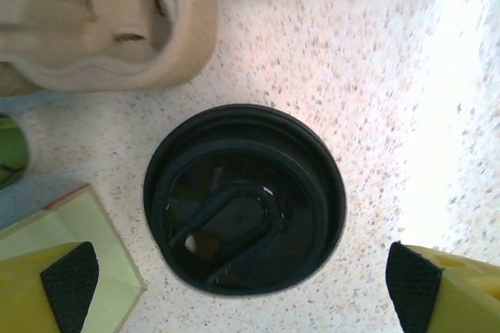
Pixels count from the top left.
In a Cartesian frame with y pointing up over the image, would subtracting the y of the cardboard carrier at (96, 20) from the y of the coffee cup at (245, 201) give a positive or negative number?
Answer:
negative
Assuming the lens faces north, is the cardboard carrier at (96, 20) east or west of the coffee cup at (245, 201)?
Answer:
west
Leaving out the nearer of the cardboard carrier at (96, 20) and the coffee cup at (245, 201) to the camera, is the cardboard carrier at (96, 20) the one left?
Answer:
yes
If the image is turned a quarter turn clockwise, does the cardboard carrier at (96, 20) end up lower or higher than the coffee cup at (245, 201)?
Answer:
higher
